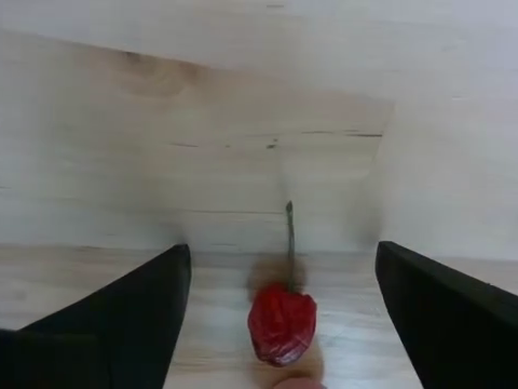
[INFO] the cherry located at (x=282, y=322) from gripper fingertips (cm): 2
